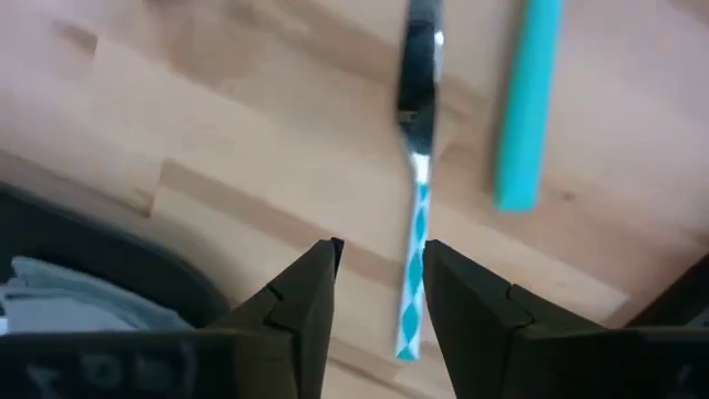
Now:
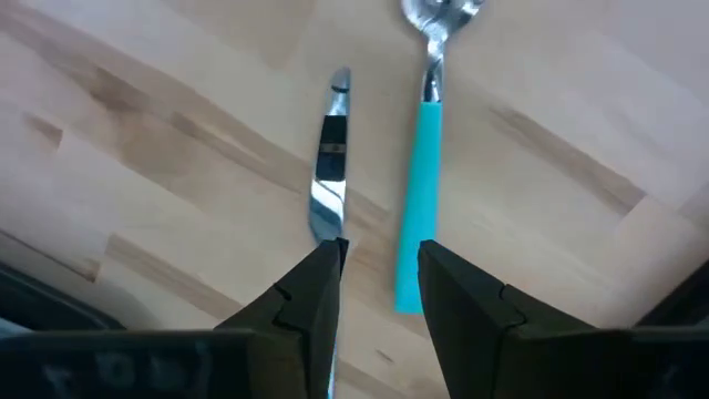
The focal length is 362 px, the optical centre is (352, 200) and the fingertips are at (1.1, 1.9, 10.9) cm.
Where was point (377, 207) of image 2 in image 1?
[475, 94]
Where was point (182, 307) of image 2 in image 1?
[255, 239]
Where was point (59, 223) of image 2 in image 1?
[103, 151]
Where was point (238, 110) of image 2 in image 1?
out of view
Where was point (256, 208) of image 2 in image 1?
[333, 110]
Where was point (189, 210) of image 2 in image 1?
[254, 119]
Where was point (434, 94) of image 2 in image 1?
out of view
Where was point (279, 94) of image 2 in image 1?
out of view
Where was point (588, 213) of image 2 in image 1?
out of view
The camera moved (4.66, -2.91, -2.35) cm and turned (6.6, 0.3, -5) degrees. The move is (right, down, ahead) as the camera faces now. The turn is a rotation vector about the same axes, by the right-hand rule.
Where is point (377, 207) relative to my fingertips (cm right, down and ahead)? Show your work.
Same point in image 1: (475, 94)
Lens distortion: small
Corrected for the turn = (475, 94) rotated by (-6.6, -0.3, 5) degrees = (477, 149)
Shift in x = 477 - 377 = 100 px
Pixels from centre = 477 - 352 = 125 px
Depth = (focal length * move right - pixels from centre * move ahead) / shift = (362 * 4.66 - 125 * (-2.35)) / 100 = (1686.92 - (-293.75)) / 100 = 1980.67 / 100 = 19.8 cm
Right of the camera = (x - centre x) * depth / focal length = (377 - 352) * 19.8 / 362 = 1.4 cm
Down from the camera = (y - centre y) * depth / focal length = (207 - 200) * 19.8 / 362 = 0.4 cm
From the fingertips = (right, down, depth) - fingertips = (1.4, 0.4, 19.8) - (1.1, 1.9, 10.9) = (0.3, -1.5, 8.9) cm
Would closing now pinch that exact spot? no
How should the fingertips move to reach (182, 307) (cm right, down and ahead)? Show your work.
Same point in image 1: (255, 239)
Lens distortion: small
Corrected for the turn = (255, 239) rotated by (-6.6, -0.3, 5) degrees = (246, 273)
Shift in x = 246 - 182 = 64 px
Pixels from centre = 246 - 352 = -106 px
Depth = (focal length * move right - pixels from centre * move ahead) / shift = (362 * 4.66 - (-106) * (-2.35)) / 64 = (1686.92 - 249.1) / 64 = 1437.82 / 64 = 22.5 cm
Right of the camera = (x - centre x) * depth / focal length = (182 - 352) * 22.5 / 362 = -10.6 cm
Down from the camera = (y - centre y) * depth / focal length = (307 - 200) * 22.5 / 362 = 6.7 cm
From the fingertips = (right, down, depth) - fingertips = (-10.6, 6.7, 22.5) - (1.1, 1.9, 10.9) = (-11.7, 4.8, 11.6) cm
Would closing now pinch that exact spot? no
